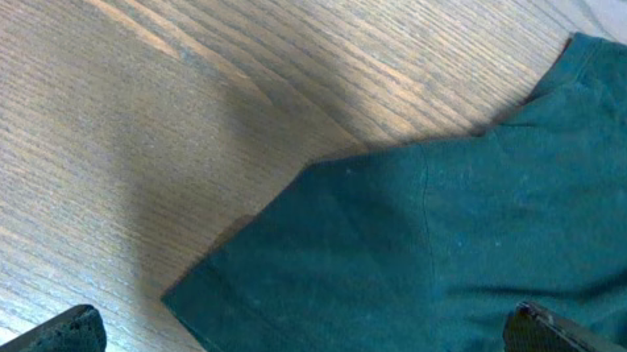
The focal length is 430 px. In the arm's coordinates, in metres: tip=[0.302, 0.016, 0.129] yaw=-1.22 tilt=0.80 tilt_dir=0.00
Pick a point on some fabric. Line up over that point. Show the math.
Fabric: at (559, 211)
Where the gripper would land: (212, 311)
Error right in the picture ≈ 0.249 m
Error up in the picture ≈ 0.070 m
Picture right, in the arm's axes = (cos(yaw), sin(yaw)) = (cos(-1.22), sin(-1.22)) = (0.344, -0.939)
Picture up, in the arm's axes = (-sin(yaw), cos(yaw)) = (0.939, 0.344)
Move = error right × picture right + error up × picture up = 0.249 × (0.344, -0.939) + 0.070 × (0.939, 0.344) = (0.151, -0.210) m
Target = tip + move = (0.302, 0.016) + (0.151, -0.210) = (0.453, -0.194) m
Length of the move = √(0.151² + (-0.210)²) = 0.259 m
Lined up before the move (within 0.02 m)? 0.259 ≥ 0.02, so no
